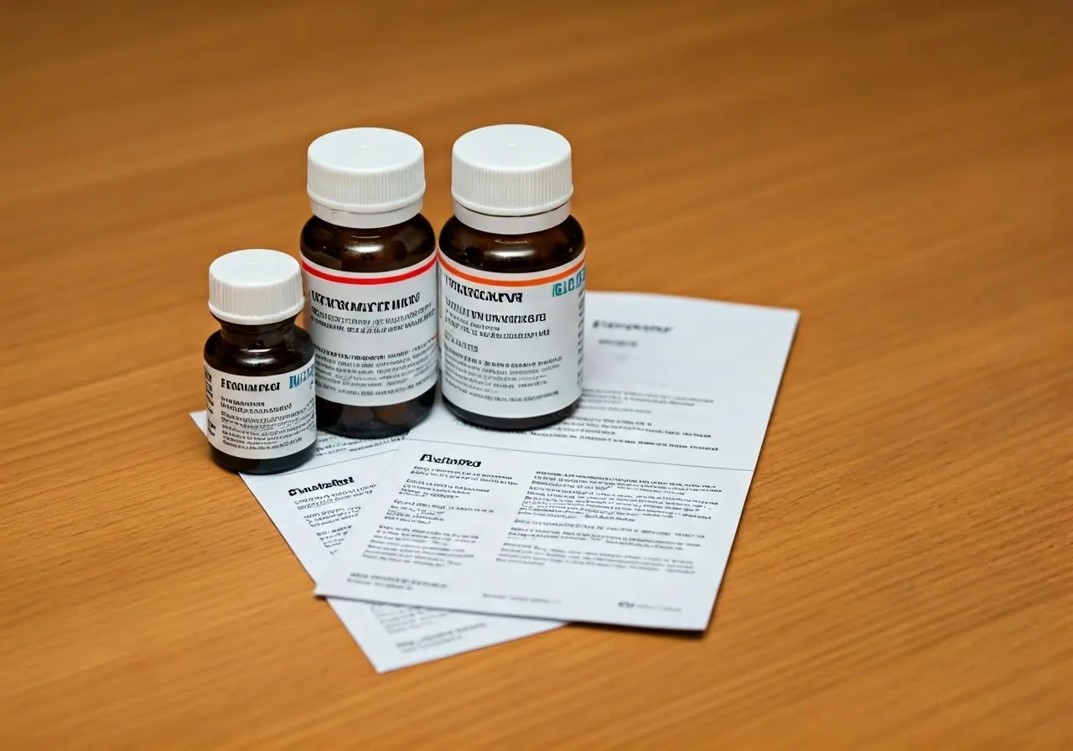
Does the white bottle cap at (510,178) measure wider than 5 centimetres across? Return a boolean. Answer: false
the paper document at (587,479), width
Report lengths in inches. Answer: 4.3 inches
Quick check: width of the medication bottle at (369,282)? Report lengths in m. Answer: 0.042 metres
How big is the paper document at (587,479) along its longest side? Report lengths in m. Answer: 0.168 metres
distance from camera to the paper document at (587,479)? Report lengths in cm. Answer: 74.0 centimetres
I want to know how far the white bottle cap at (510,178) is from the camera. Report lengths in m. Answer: 0.722 metres
